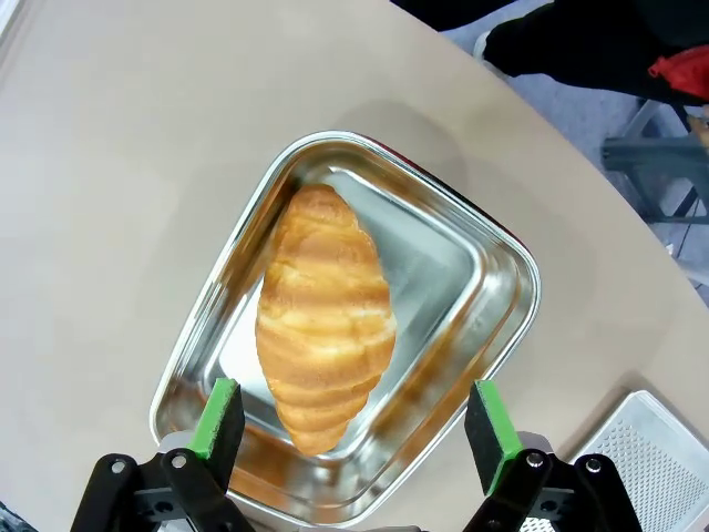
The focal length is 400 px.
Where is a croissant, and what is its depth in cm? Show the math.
Pixel: (324, 316)
Edges: (255, 332), (390, 303)
Size in the image = sqrt((390 - 255)^2 + (332 - 303)^2) = 138 px
Real size ≈ 6.5 cm
Depth = focal length * real size / size in the image = 400 * 6.5 / 138 = 18.8 cm
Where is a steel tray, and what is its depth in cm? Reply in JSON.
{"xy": [465, 278], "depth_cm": 21.1}
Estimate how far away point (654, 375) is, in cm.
23.6
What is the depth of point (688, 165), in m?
0.72
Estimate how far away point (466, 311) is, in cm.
20.9
